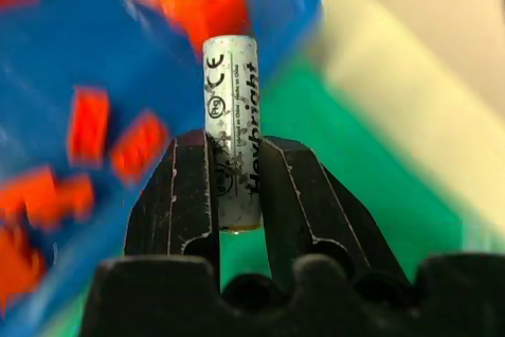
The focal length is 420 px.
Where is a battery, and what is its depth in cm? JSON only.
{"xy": [232, 124], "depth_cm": 10.2}
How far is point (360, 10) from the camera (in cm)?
24.8
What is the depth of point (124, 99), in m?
0.21
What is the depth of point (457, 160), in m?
0.24
